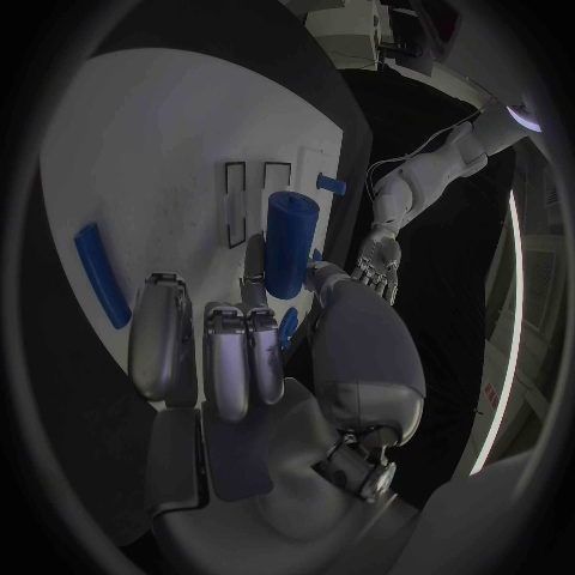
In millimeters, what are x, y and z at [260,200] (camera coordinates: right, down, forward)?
(-21, -62, 135)

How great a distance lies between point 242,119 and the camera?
10.2cm

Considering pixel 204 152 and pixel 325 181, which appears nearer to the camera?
pixel 204 152

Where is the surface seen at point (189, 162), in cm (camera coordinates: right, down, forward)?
(-6.4, -6.8, 8.6)

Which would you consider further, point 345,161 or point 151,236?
point 345,161

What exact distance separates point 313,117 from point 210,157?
0.517 ft

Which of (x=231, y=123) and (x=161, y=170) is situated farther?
(x=231, y=123)

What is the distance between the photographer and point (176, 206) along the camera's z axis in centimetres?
9.1

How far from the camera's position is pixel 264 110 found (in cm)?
11.3

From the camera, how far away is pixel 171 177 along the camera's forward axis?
8.0 centimetres

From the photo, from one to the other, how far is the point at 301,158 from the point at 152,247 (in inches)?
7.06

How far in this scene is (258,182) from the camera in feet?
0.41

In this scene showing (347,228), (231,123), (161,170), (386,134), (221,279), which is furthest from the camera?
(386,134)

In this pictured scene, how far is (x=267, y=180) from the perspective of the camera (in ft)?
0.42

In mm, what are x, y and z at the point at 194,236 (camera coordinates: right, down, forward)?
(-69, -32, 111)

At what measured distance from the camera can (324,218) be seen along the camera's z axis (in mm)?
307

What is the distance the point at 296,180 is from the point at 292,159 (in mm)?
23

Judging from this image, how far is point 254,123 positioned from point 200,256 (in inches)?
4.13

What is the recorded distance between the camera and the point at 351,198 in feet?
1.49

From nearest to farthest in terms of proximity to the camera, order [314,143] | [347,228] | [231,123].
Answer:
[231,123], [314,143], [347,228]

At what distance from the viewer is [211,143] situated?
0.302 ft

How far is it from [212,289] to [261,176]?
0.308 feet
